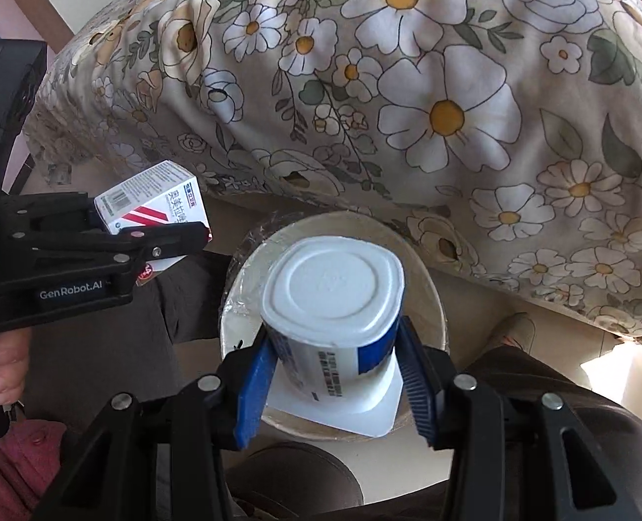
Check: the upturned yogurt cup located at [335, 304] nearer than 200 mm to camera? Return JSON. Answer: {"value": true}
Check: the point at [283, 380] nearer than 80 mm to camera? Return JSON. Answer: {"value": false}
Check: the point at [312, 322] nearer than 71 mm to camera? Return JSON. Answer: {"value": false}
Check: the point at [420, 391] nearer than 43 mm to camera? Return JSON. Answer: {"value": false}
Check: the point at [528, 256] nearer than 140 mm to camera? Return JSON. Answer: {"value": false}
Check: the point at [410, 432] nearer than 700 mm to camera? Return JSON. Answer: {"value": true}
